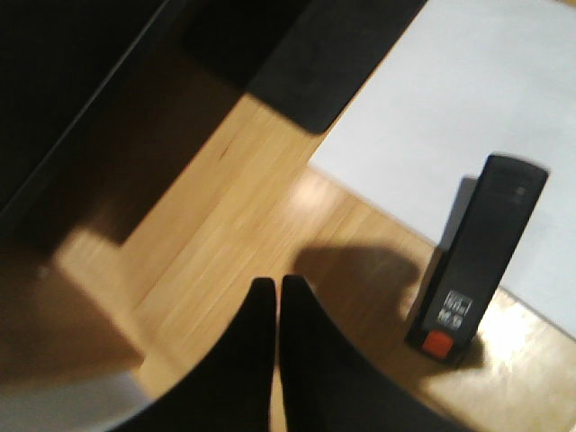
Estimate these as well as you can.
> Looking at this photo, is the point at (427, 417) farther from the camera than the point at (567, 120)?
no
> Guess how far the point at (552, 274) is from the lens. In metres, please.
0.293
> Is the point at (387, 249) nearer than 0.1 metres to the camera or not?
no
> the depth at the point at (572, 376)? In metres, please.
0.281
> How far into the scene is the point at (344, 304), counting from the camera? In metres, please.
0.341
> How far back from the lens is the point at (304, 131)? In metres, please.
0.384
